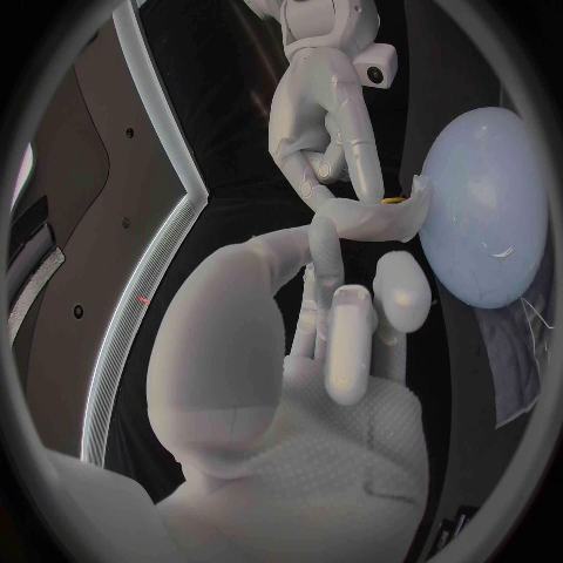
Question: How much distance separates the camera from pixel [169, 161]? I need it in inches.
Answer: Approximately 39.1in

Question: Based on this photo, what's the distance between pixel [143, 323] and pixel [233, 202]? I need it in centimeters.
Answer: Approximately 104.5cm

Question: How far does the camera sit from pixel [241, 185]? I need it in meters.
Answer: Approximately 1.287m

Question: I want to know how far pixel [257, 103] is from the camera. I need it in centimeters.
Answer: Approximately 79.1cm

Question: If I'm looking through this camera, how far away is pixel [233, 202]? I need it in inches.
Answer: Approximately 48.9in

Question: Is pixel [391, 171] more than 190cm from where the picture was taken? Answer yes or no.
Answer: No

